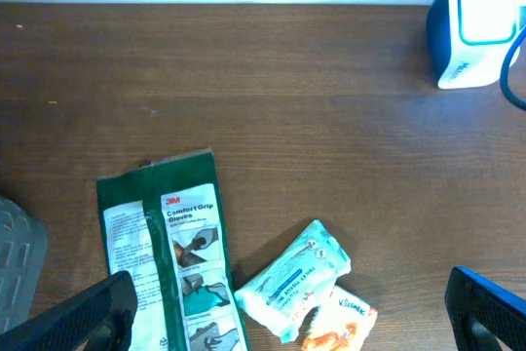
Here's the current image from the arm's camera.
Along the approach direction, how far is the wipes pack at (290,288) past the fingertips?
A. 89 mm
B. 310 mm
C. 581 mm
D. 166 mm
Answer: D
What's the fingertip-to-target distance if the target is the orange packet at (343,323)?
A. 263 mm
B. 122 mm
Answer: A
Say whether I should move up or down, in my camera's view, to point at the wipes pack at (290,288).
A. down
B. up
Answer: A
